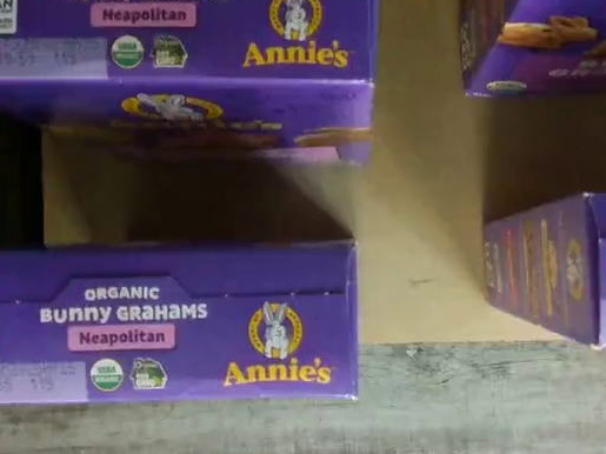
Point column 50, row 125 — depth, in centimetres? About 28.3 cm
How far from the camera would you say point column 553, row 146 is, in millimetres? About 397 mm
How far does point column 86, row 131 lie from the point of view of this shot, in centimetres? About 29.5 cm
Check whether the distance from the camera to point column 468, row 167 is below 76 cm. Yep
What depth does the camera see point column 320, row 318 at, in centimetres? About 20.5 cm
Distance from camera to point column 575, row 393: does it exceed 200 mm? Yep
